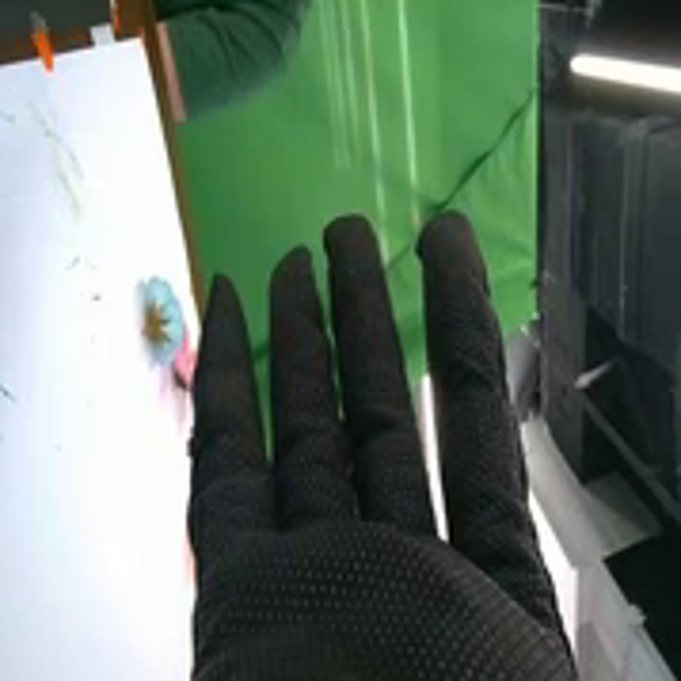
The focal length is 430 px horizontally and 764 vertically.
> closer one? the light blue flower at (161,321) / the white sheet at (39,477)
white sheet
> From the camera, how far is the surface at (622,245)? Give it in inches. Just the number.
113.0
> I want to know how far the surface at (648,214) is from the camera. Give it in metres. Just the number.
2.595
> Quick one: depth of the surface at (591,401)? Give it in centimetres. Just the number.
364.3
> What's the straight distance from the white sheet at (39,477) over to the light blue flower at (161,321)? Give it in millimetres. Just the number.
159
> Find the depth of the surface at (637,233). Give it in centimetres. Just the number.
270.6
